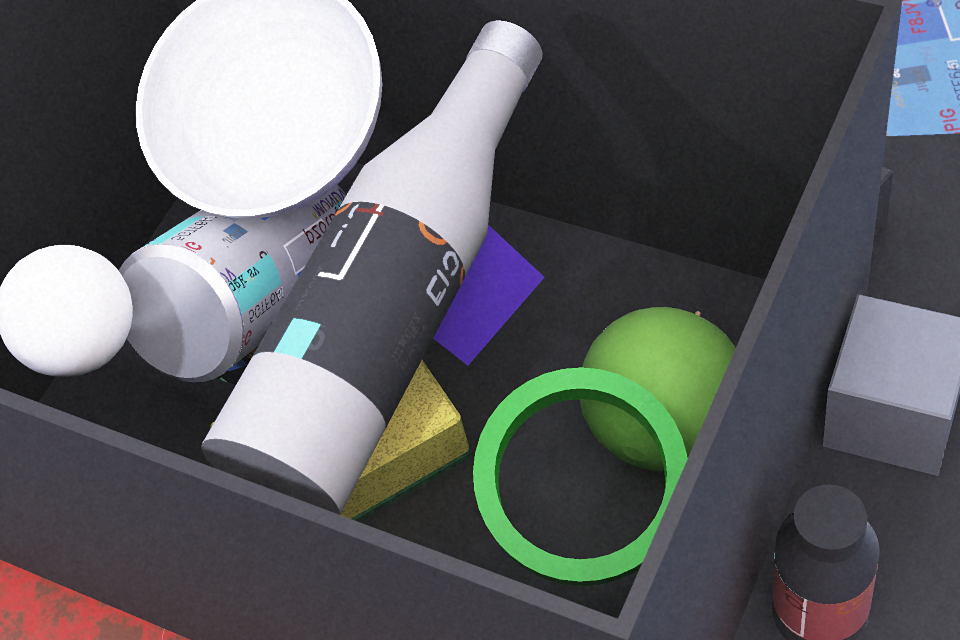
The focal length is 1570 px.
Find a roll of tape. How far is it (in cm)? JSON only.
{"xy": [537, 399], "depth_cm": 70.3}
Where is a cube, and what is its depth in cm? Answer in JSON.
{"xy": [895, 385], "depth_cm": 73.1}
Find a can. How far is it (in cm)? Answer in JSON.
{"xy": [218, 285], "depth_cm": 67.4}
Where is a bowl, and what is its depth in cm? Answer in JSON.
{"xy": [258, 103], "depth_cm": 74.3}
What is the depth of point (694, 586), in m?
0.593
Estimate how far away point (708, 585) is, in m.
0.622
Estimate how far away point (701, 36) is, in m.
0.706
